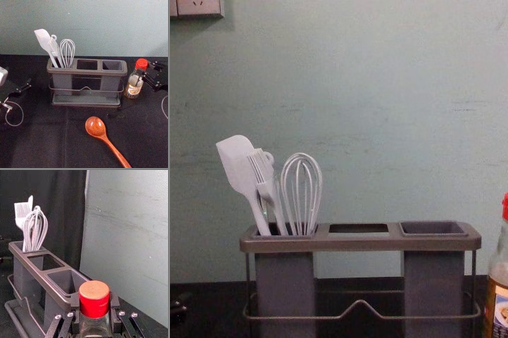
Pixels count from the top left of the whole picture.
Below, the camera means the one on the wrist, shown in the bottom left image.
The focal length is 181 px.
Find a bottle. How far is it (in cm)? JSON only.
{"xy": [94, 299], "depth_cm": 13.6}
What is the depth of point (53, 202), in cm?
97.9
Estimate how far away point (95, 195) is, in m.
0.96
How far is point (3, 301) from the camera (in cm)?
44.1
